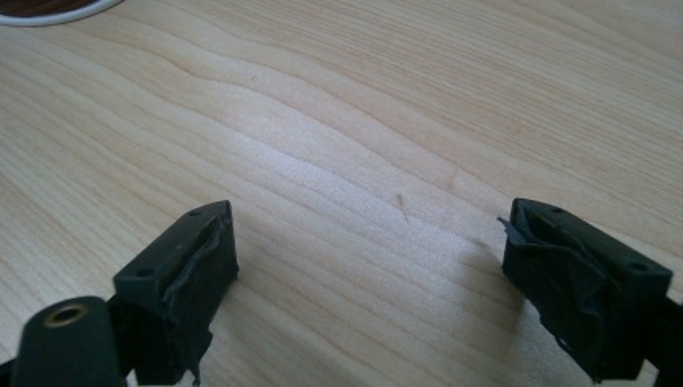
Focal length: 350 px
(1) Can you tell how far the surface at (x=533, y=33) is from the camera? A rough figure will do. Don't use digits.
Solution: Six inches.
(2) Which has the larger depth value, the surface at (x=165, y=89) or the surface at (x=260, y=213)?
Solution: The surface at (x=165, y=89).
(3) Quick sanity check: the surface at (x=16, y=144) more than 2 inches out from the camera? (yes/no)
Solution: Yes.
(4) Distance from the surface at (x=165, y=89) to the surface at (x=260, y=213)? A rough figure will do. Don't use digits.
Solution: Three inches.
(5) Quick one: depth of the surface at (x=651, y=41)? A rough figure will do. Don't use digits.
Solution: Six inches.
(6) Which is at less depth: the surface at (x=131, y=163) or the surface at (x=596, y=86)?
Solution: The surface at (x=131, y=163).
